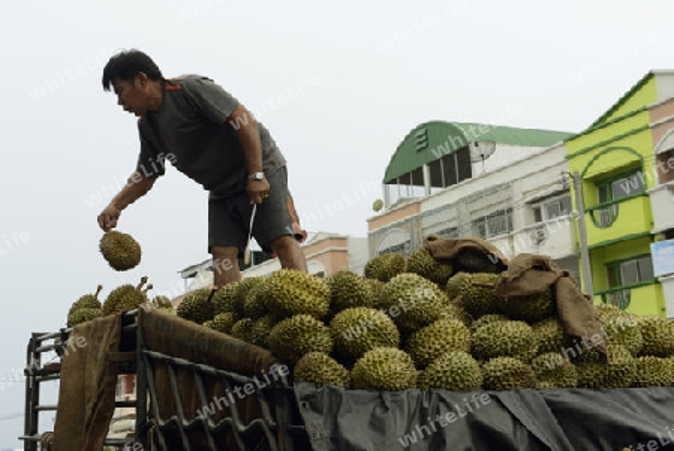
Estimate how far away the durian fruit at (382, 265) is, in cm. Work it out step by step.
Edges: (365, 277), (404, 257)
Physical span ≈ 23.2 cm
Span in pixels = sqrt((404 - 365)^2 + (277 - 257)^2) = 44 px
Focal length ≈ 780 px
Distance from the camera = focal length * physical span / span in pixels = 780 * 23.2 / 44 = 411.3 cm
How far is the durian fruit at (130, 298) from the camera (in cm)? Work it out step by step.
Edges: (102, 307), (152, 287)
Physical span ≈ 29.2 cm
Span in pixels = sqrt((152 - 102)^2 + (307 - 287)^2) = 54 px
Distance from the camera = focal length * physical span / span in pixels = 780 * 29.2 / 54 = 421.8 cm
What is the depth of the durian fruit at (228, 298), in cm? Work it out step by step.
Edges: (235, 281), (235, 314)
Physical span ≈ 15.8 cm
Span in pixels = 314 - 281 = 33 px
Distance from the camera = focal length * physical span / span in pixels = 780 * 15.8 / 33 = 373.5 cm
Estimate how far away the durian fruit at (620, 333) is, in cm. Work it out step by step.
Edges: (598, 312), (642, 336)
Physical span ≈ 22.9 cm
Span in pixels = sqrt((642 - 598)^2 + (336 - 312)^2) = 50 px
Distance from the camera = focal length * physical span / span in pixels = 780 * 22.9 / 50 = 357.2 cm
